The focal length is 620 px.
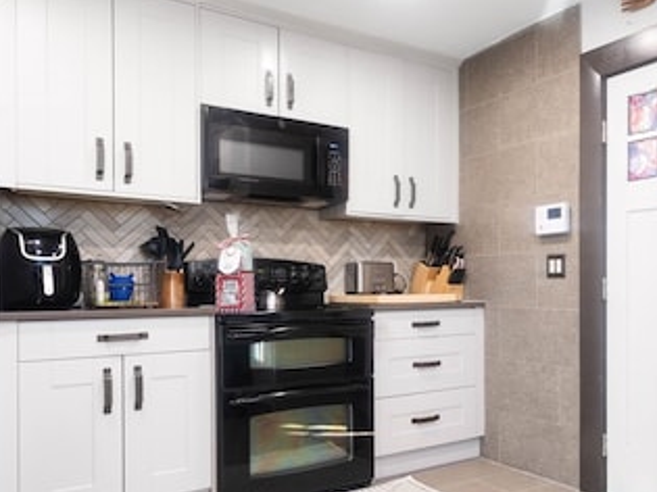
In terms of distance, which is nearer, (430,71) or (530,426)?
(530,426)

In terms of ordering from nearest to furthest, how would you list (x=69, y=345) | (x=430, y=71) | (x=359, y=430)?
(x=69, y=345) < (x=359, y=430) < (x=430, y=71)

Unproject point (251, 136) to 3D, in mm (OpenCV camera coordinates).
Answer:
(-345, -534, 3169)

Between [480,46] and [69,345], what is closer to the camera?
[69,345]

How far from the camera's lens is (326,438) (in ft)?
10.0

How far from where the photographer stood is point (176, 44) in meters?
3.06

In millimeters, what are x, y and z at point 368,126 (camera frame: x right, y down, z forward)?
(243, -672, 3498)

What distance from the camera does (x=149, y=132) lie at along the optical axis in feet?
9.83

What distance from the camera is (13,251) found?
2.69 metres

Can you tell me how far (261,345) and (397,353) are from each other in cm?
75

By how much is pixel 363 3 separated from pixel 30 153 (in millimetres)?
1590

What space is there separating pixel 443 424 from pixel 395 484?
442mm

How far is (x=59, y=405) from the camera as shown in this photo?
2598mm

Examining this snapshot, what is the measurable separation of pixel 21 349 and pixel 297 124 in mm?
1565

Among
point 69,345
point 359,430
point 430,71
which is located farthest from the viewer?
point 430,71

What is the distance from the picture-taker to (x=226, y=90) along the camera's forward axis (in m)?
3.16

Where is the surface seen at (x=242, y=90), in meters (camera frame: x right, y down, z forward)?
(-0.39, -0.76, 3.20)

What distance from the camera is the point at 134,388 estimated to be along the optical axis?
2.70m

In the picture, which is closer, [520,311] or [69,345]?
[69,345]

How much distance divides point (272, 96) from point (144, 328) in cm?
129

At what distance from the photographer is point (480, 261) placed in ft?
11.5

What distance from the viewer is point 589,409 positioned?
277 centimetres

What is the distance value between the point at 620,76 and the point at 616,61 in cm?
8
